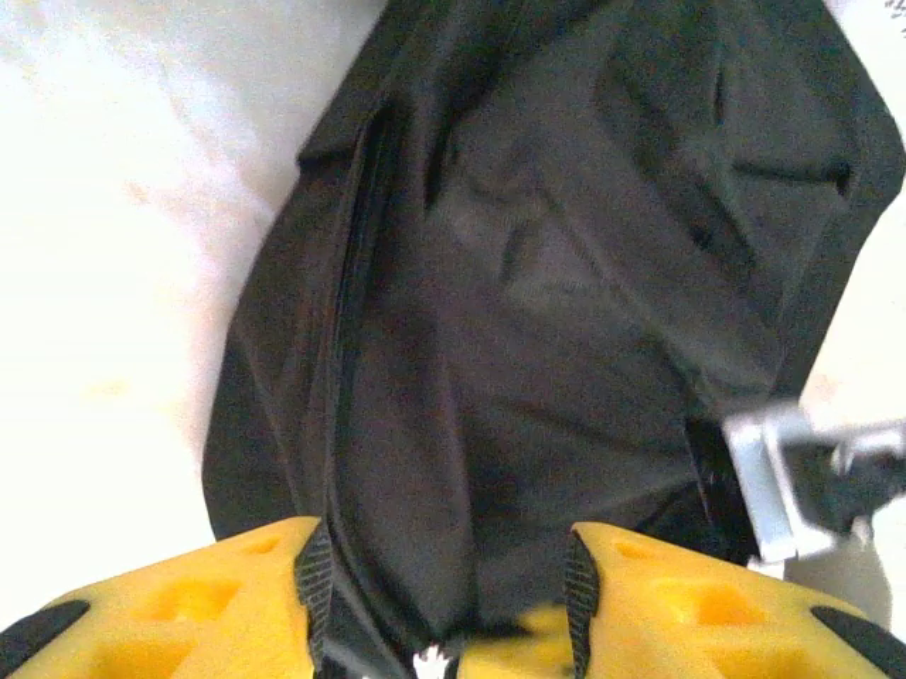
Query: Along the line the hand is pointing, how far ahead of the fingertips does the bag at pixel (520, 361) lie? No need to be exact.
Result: About 13 centimeters.
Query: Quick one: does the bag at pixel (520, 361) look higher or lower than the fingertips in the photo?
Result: Higher.
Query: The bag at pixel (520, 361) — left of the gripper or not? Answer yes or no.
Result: no
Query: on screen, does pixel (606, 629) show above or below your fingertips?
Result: Below.
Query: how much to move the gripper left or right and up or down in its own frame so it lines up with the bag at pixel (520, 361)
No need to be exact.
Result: Right: 3 centimeters, down: 3 centimeters.
